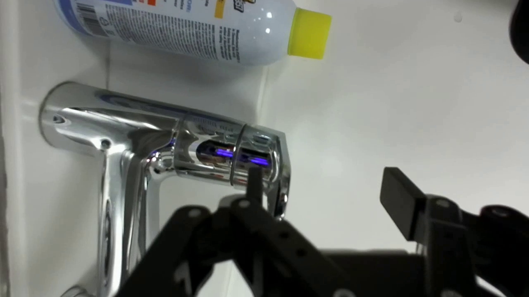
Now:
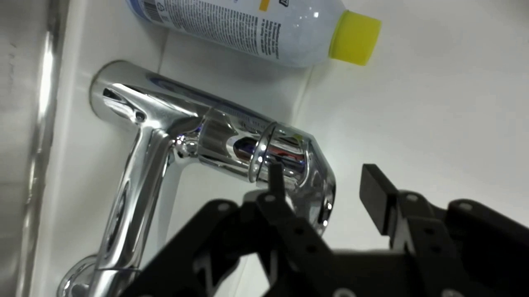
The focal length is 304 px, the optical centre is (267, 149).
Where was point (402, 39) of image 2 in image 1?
[347, 27]
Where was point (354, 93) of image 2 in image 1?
[311, 82]
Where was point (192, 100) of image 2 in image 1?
[156, 114]
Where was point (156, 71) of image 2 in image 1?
[105, 87]
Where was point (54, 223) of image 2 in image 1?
[25, 267]
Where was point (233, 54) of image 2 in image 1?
[186, 59]
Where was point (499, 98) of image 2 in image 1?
[436, 72]
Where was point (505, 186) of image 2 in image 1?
[449, 146]
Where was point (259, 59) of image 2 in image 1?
[214, 60]
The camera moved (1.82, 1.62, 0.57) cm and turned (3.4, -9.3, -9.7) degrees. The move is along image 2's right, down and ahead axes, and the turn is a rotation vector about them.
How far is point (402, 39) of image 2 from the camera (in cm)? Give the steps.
Same point in image 1: (347, 27)
Lens distortion: small
With the camera's turn undone = (347, 27) rotated by (-3.4, 9.3, 9.7) degrees = (419, 60)
Parallax in y = 60 - 39 = 21 px
Pixels from centre = 60 - 149 = -89 px
Depth = (focal length × move down - pixels from centre × move ahead) / parallax = (304 × 1.62 - (-89) × 0.57) / 21 = (492.48 - (-50.73)) / 21 = 543.21 / 21 = 25.9 cm
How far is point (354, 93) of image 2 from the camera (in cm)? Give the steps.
Same point in image 1: (311, 82)
Lens distortion: small
With the camera's turn undone = (311, 82) rotated by (-3.4, 9.3, 9.7) degrees = (372, 111)
Parallax in x = 372 - 354 = 18 px
Pixels from centre = 372 - 267 = 105 px
Depth = (focal length × move right - pixels from centre × move ahead) / parallax = (304 × 1.82 - 105 × 0.57) / 18 = (553.28 - 59.85) / 18 = 493.43 / 18 = 27.4 cm
